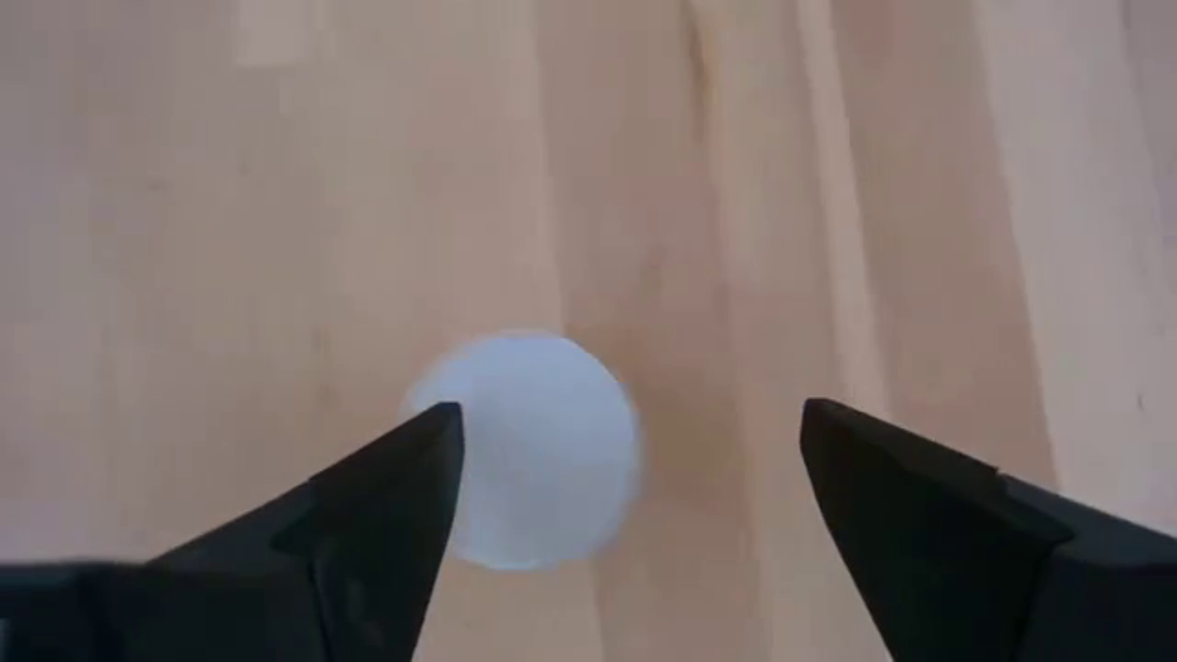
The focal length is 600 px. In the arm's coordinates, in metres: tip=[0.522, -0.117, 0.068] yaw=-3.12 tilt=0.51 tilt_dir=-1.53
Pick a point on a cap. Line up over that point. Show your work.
Cap: at (525, 447)
Going straight down, the gripper lands at: (642, 430)
Gap right in the picture ~ -0.022 m
Gap up in the picture ~ -0.004 m
Picture right, in the arm's axes = (cos(yaw), sin(yaw)) = (cos(-3.12), sin(-3.12)) = (-1.000, -0.022)
Picture up, in the arm's axes = (-sin(yaw), cos(yaw)) = (0.022, -1.000)
Move = gap right * picture right + gap up * picture up = -0.022 * (-1.000, -0.022) + (-0.004) * (0.022, -1.000) = (0.022, 0.004) m
Goal = tip + move = (0.522, -0.117) + (0.022, 0.004) = (0.544, -0.113) m
Length of the move = sqrt(0.022**2 + 0.004**2) = 0.022 m
Lined up to begin with (within 0.02 m)? 0.022 >= 0.02, so no
